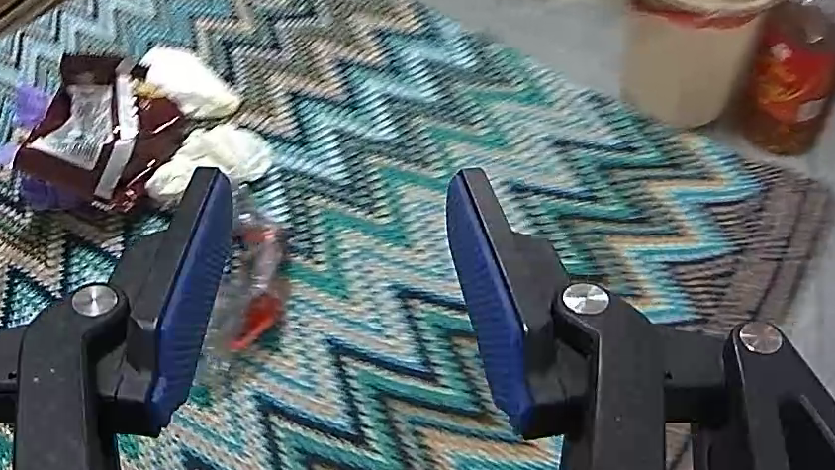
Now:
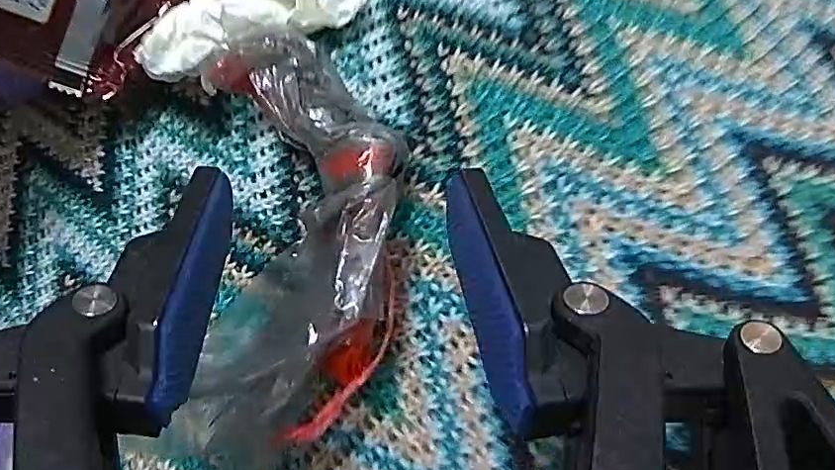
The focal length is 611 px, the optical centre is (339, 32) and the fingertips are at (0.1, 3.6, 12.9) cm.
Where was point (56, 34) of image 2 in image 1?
[96, 176]
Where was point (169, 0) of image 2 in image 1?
[158, 158]
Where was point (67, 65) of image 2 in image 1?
[101, 193]
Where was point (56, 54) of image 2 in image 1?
[95, 187]
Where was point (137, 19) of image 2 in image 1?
[138, 168]
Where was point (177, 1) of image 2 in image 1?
[166, 160]
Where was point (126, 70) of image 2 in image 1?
[135, 196]
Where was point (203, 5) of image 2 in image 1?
[184, 163]
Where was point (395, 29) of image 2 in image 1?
[284, 184]
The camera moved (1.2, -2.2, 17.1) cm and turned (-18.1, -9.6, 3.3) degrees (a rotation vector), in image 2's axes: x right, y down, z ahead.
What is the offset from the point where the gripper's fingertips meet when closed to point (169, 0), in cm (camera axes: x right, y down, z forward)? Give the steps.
In image 1: (158, 158)
Lens distortion: too large to triangulate
Depth ≈ 17.9 cm
Right of the camera = (x - centre x) · depth / focal length = (169 - 339) · 17.9 / 611 = -5.0 cm
Down from the camera = (y - centre y) · depth / focal length = (0 - 32) · 17.9 / 611 = -0.9 cm
Offset = (right, down, depth) - fingertips = (-5.0, -0.9, 17.9) - (0.1, 3.6, 12.9) = (-5.1, -4.5, 5.0) cm
Is that point where the fingertips would close? no
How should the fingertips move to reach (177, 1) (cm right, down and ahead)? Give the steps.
In image 1: (166, 160)
Lens distortion: too large to triangulate
Depth ≈ 18.0 cm
Right of the camera = (x - centre x) · depth / focal length = (177 - 339) · 18.0 / 611 = -4.8 cm
Down from the camera = (y - centre y) · depth / focal length = (1 - 32) · 18.0 / 611 = -0.9 cm
Offset = (right, down, depth) - fingertips = (-4.8, -0.9, 18.0) - (0.1, 3.6, 12.9) = (-4.9, -4.5, 5.1) cm
Is that point where the fingertips would close? no
